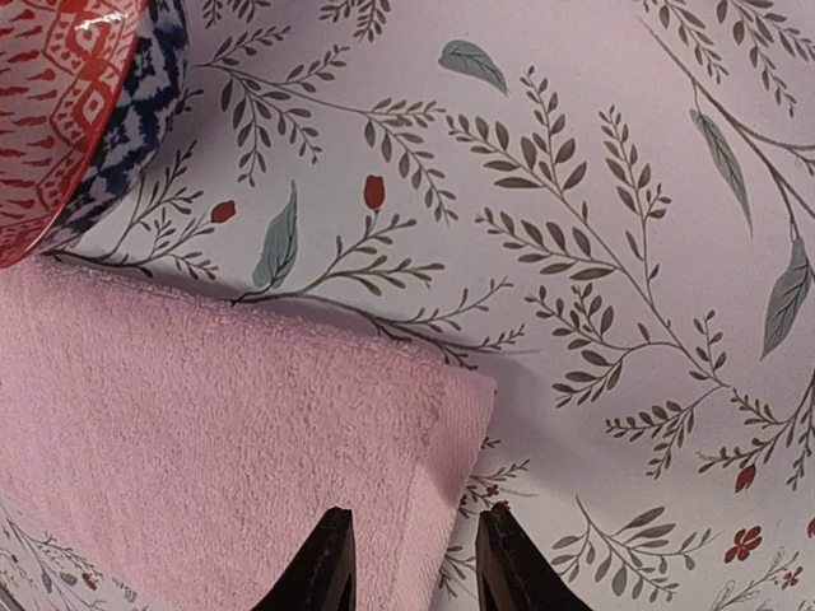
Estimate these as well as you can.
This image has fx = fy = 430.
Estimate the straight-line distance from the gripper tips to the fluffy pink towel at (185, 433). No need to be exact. 9 cm
